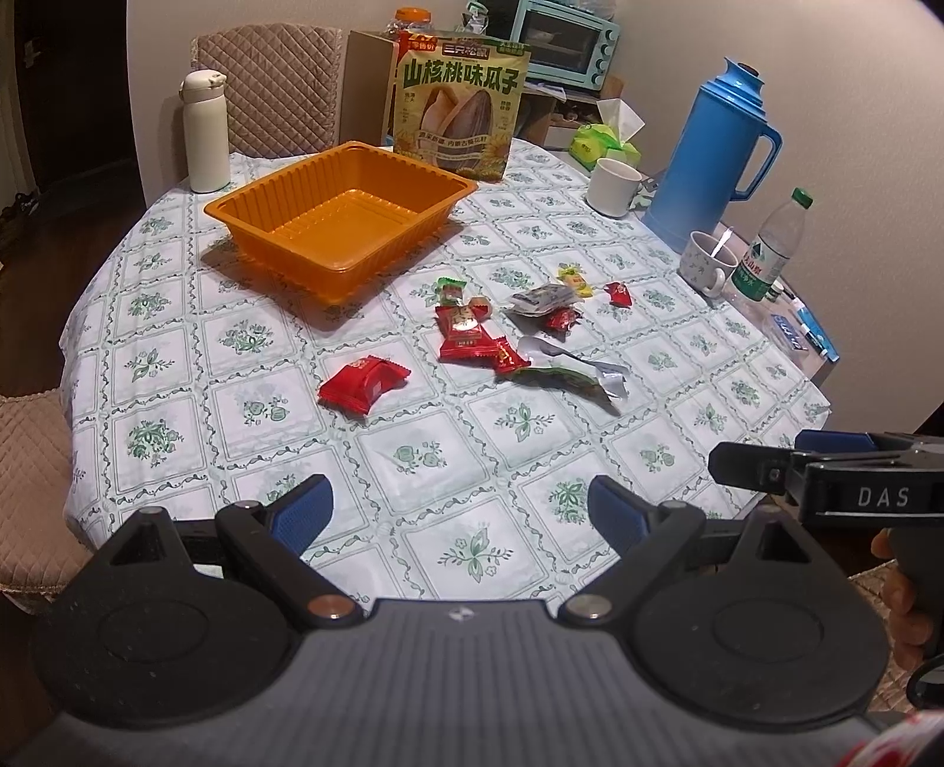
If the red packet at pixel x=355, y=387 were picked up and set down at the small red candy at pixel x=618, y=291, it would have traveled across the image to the right.
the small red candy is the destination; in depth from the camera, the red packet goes farther
